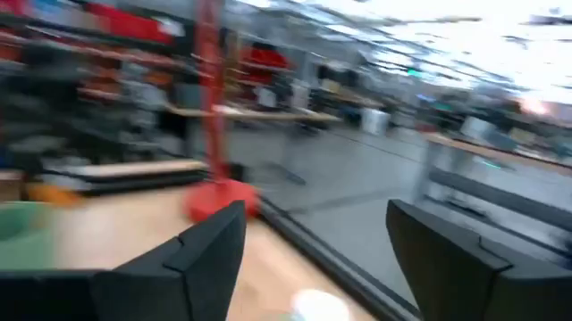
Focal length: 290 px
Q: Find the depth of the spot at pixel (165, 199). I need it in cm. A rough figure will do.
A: 62 centimetres.
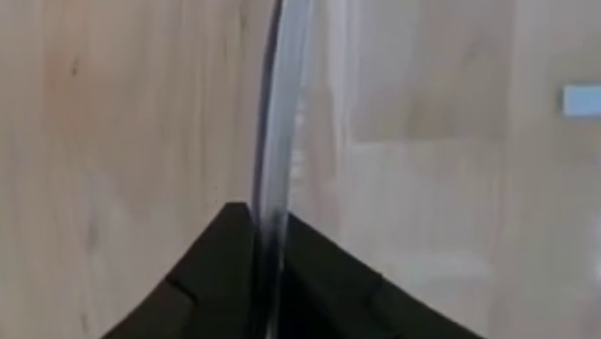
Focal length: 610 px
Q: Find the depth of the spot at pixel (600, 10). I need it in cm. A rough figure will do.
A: 20 centimetres.
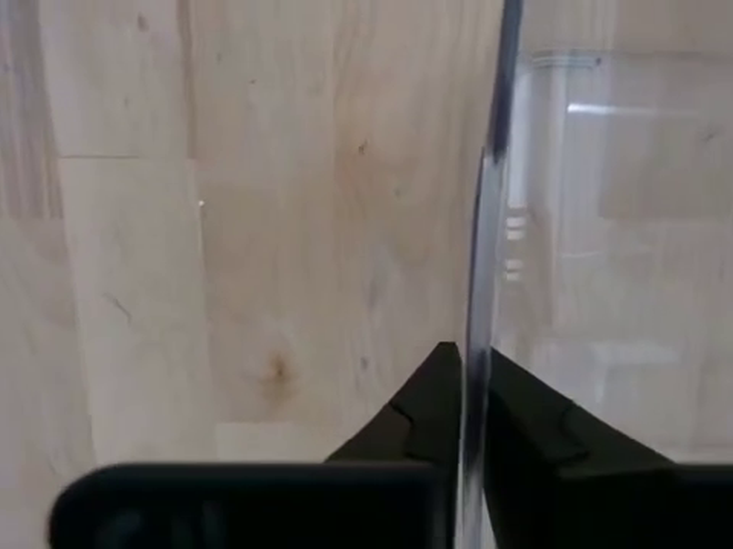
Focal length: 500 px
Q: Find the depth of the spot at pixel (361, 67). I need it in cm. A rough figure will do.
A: 16 centimetres.
